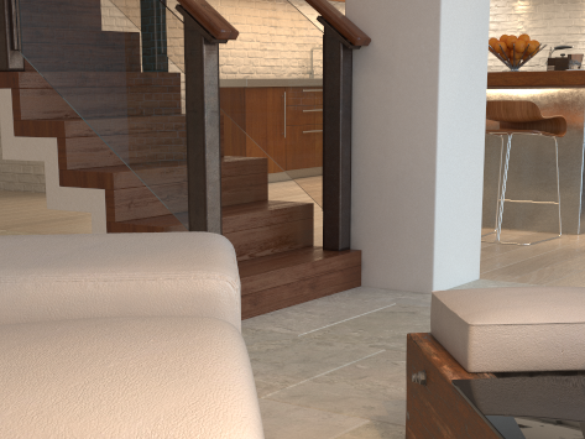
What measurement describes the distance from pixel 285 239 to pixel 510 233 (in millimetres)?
2199

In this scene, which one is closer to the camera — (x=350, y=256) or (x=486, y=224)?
(x=350, y=256)

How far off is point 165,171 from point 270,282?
58 cm

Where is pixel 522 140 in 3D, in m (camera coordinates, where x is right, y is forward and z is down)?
(1.35, 6.47, -0.45)

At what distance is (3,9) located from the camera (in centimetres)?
439

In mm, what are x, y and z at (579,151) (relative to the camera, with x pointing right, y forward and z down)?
(1630, 6281, -375)

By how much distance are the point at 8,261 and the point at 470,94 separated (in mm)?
2822

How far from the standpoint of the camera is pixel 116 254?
2.32 meters

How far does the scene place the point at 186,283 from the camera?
219cm

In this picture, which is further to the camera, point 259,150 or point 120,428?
point 259,150

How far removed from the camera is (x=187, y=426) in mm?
1454

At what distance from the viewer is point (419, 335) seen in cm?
242

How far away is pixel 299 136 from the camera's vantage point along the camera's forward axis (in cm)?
476

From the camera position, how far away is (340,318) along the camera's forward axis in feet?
13.3

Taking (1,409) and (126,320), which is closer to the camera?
(1,409)

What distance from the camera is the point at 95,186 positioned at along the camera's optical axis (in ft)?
13.7

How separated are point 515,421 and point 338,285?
2.83 meters

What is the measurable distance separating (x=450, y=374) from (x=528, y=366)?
0.15m

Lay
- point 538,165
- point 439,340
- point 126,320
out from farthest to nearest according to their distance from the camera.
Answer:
1. point 538,165
2. point 439,340
3. point 126,320

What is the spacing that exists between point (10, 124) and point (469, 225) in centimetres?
199

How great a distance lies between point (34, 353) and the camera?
1722 millimetres

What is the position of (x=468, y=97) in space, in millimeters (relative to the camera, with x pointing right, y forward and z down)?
(735, 4649, -505)

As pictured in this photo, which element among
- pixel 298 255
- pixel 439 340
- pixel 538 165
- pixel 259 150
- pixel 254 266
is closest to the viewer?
pixel 439 340
